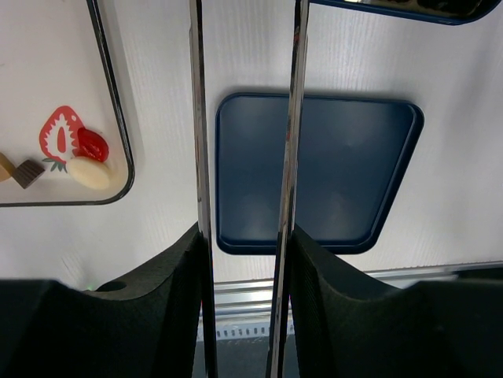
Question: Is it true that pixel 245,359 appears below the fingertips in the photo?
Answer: Yes.

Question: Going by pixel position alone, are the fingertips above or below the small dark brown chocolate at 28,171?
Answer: Below.

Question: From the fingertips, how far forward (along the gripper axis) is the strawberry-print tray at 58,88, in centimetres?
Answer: Around 14.1 centimeters.

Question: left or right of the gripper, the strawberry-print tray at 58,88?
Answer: Left.

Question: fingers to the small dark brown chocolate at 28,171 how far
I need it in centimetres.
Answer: Around 23.7 centimeters.

